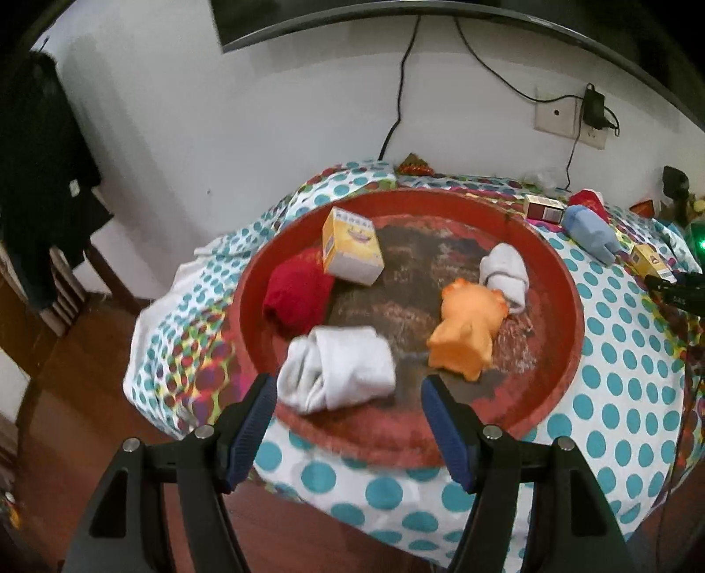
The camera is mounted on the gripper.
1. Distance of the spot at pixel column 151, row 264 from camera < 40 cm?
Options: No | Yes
No
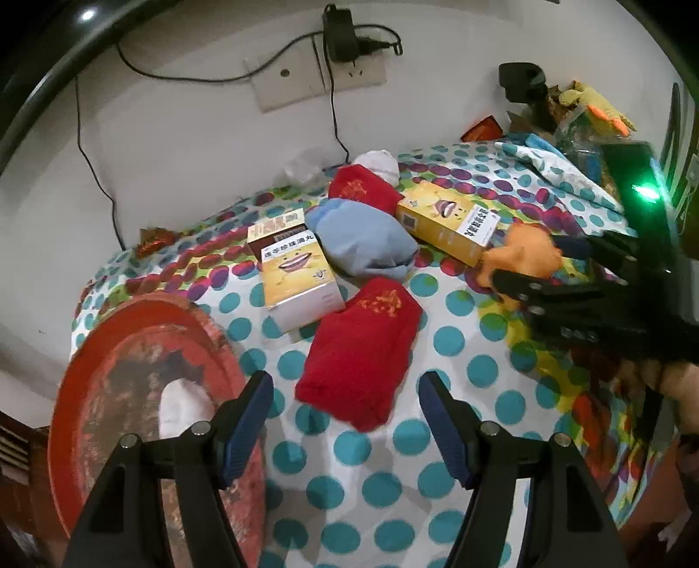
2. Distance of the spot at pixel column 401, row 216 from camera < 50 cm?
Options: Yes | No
Yes
